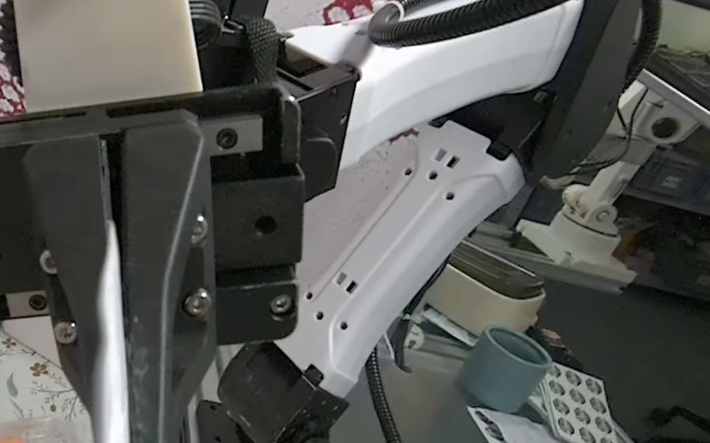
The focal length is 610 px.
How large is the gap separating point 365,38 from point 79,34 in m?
0.171

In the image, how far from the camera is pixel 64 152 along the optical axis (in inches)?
5.22

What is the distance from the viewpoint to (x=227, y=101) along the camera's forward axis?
168 millimetres

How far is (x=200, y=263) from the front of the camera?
0.139 metres

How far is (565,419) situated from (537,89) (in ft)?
1.919

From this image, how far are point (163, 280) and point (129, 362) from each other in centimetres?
2.0

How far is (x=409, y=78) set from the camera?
1.029 ft

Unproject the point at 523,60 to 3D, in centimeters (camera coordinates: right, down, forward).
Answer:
(8.1, -8.1, 38.6)

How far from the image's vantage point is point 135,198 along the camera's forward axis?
0.131 meters

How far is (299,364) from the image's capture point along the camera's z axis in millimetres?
446

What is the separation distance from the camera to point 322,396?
446mm

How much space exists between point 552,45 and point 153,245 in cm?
32.2

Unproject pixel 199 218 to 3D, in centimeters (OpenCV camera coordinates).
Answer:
(-3.6, -0.1, 14.1)

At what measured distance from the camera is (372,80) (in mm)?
291

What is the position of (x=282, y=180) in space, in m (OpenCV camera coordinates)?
(-0.021, -0.011, 0.172)

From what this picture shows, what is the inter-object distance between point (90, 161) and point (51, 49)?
33mm

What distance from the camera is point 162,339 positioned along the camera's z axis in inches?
4.46
